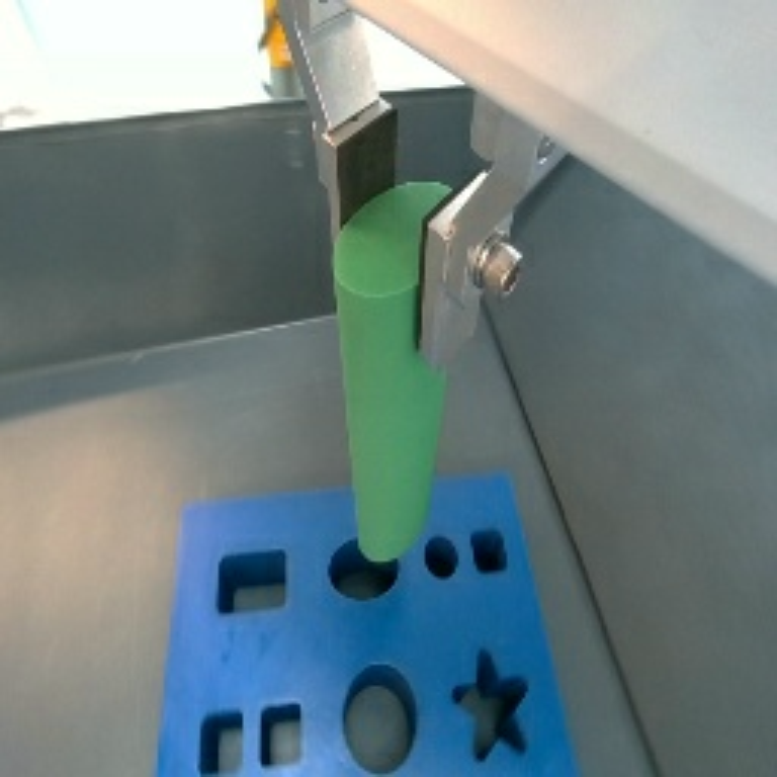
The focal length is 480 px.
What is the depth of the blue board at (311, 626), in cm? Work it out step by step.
Real size ≈ 22.7 cm
Edges: (171, 626), (541, 626)
Size in the image = 541 - 171 = 370 px
Depth = focal length · real size / size in the image = 480 · 22.7 / 370 = 29.4 cm
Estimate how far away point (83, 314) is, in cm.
40.2
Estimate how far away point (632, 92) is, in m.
0.064
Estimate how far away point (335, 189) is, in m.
0.137
